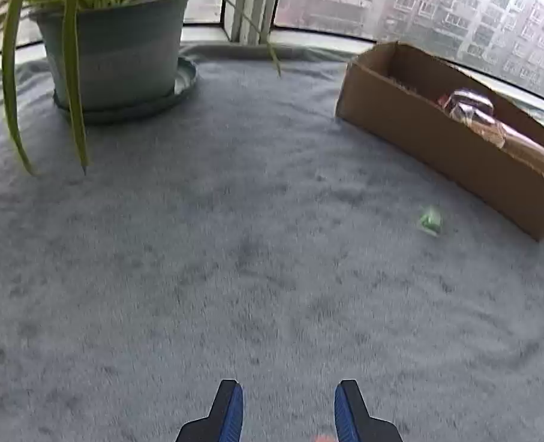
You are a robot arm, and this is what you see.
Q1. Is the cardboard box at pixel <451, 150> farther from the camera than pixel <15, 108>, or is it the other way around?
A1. the cardboard box at pixel <451, 150>

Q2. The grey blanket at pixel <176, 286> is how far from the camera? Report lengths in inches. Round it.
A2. 8 inches

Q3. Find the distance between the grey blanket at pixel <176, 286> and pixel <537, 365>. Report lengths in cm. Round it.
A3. 26 centimetres

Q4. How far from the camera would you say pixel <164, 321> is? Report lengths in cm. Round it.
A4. 19 centimetres

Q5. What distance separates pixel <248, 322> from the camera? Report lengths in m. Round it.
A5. 0.20 metres

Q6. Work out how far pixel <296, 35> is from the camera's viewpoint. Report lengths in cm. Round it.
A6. 48 centimetres

